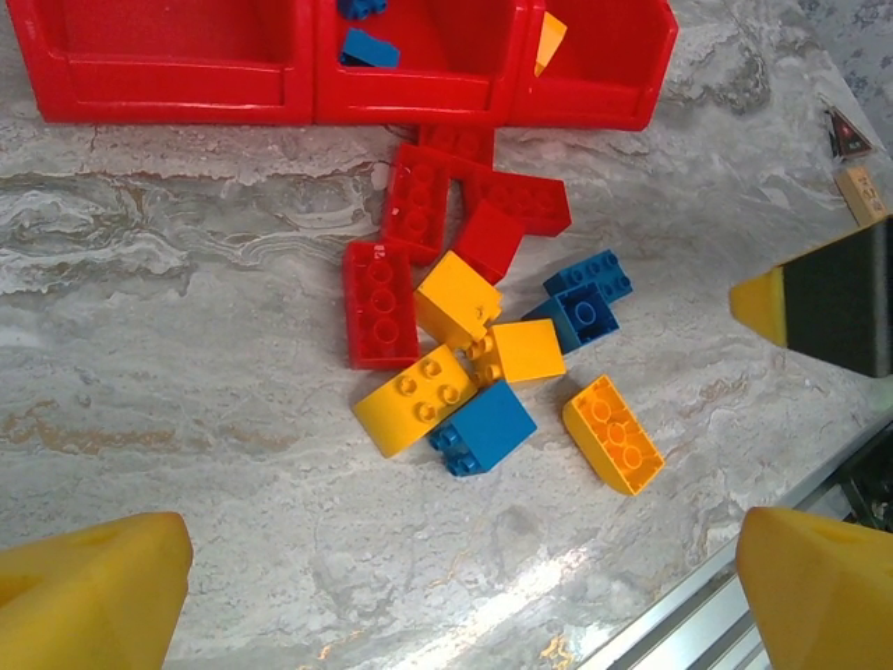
(1) Would shoving the yellow lego at pixel (609, 436) rightward bring it closer to the middle of the picture?
Solution: no
(2) To reach the yellow lego at pixel (609, 436) from the image centre, should the gripper move away from or towards the image's left edge?
Solution: away from
